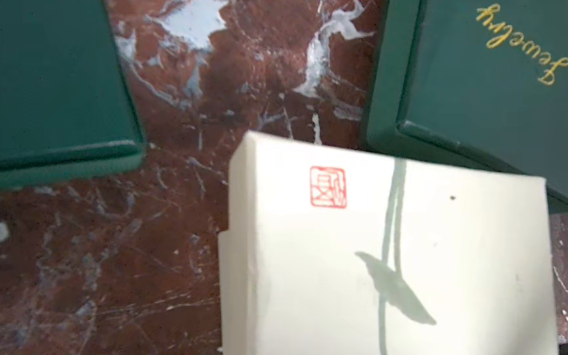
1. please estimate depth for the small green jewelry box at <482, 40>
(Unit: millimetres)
Depth: 138mm.
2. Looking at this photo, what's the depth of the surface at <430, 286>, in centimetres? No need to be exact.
10cm.
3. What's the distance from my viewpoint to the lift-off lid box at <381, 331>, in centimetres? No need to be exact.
Roughly 9cm.
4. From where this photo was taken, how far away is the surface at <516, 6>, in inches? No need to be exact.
Roughly 6in from the viewpoint.
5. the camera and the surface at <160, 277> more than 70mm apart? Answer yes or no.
Yes
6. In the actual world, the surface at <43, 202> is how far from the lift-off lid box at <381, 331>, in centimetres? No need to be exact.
That's roughly 9cm.
